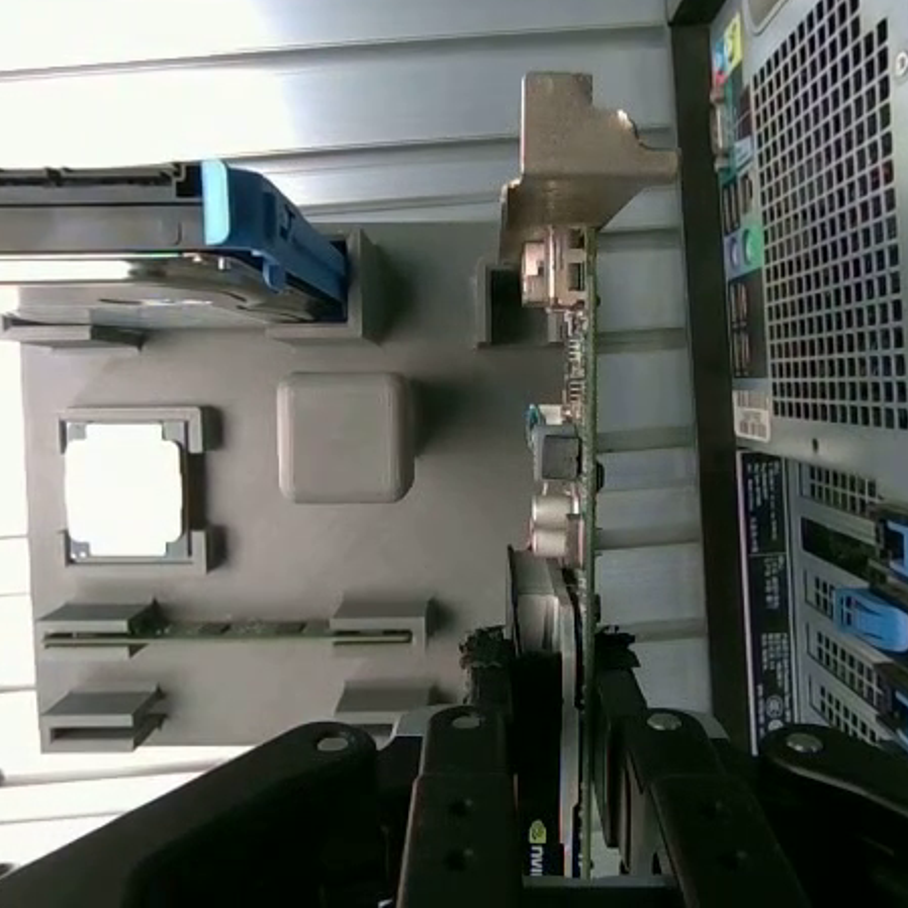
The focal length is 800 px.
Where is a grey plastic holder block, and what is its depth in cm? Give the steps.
Location: (89, 720)
Opposite edges: (100, 691), (102, 750)
Apparent size = √((102 - 100)² + (750 - 691)²) = 59 px
Physical size ≈ 2.3 cm
Depth = focal length × physical size / apparent size = 800 × 2.3 / 59 = 31.2 cm
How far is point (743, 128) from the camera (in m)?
0.270
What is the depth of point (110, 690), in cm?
31.5
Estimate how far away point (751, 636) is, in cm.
31.1
